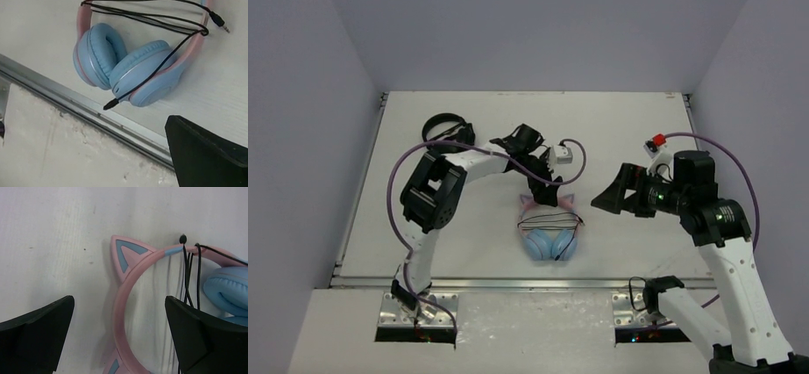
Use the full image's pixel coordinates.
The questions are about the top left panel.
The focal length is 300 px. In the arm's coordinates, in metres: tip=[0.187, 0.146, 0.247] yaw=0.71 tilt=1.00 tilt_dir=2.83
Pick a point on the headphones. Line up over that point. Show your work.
Headphones: pixel (145, 54)
Going straight down, the gripper lands at: (218, 87)
Error right in the image ≈ -0.063 m
Error up in the image ≈ 0.039 m
Image right, in the arm's axes = (cos(yaw), sin(yaw)) = (cos(0.71), sin(0.71)) = (0.758, 0.652)
Image up, in the arm's axes = (-sin(yaw), cos(yaw)) = (-0.652, 0.758)
Move = error right * image right + error up * image up = -0.063 * (0.758, 0.652) + 0.039 * (-0.652, 0.758) = (-0.073, -0.012) m
Target = tip + move = (0.187, 0.146) + (-0.073, -0.012) = (0.114, 0.134) m
Length of the move = sqrt((-0.073)^2 + (-0.012)^2) = 0.074 m
Lined up before the move (within 0.02 m)? 0.074 >= 0.02, so no
